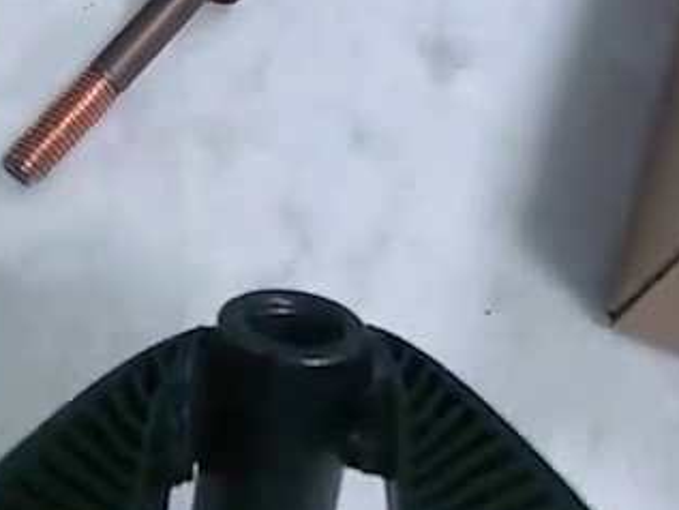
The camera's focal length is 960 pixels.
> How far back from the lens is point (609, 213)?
22.4 cm
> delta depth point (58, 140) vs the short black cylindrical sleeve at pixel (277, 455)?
8.4 cm
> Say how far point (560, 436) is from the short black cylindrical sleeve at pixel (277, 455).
9.3 cm
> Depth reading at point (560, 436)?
19.6 cm
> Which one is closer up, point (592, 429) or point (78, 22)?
point (592, 429)
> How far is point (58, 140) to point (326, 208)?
5.9 cm
